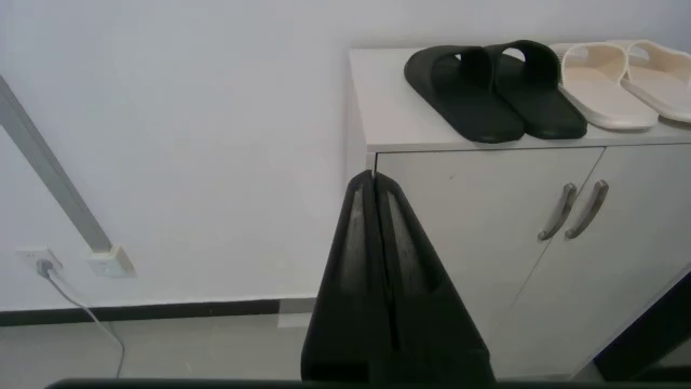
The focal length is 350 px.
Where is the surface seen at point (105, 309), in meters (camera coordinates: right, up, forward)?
(-0.550, -0.257, 0.818)

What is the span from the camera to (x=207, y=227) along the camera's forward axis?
0.680 meters

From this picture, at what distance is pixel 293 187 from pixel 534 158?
0.407 metres

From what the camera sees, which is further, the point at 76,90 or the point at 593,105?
the point at 76,90

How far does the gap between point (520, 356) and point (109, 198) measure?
0.782 m

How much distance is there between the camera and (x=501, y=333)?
1.825ft

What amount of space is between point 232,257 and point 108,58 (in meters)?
0.419

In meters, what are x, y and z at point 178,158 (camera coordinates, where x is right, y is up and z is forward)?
(-0.267, 0.066, 0.578)

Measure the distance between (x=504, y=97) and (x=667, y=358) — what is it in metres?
0.665

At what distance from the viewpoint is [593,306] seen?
0.516 metres

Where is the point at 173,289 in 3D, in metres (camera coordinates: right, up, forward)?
(-0.381, -0.204, 0.798)

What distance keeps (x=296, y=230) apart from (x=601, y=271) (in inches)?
19.55

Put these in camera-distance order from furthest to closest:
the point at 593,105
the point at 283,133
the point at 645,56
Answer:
1. the point at 283,133
2. the point at 645,56
3. the point at 593,105

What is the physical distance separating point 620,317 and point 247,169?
0.640 metres

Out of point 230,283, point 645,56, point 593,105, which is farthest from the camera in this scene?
point 230,283

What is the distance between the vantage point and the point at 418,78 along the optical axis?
1.197 feet

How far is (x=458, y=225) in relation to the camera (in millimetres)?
372

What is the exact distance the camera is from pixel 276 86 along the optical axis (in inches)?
20.31

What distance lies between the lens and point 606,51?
37.7cm

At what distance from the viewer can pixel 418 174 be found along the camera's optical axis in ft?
1.047

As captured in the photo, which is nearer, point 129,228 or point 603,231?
point 603,231

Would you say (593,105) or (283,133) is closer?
(593,105)

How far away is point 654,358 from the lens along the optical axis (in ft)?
2.136
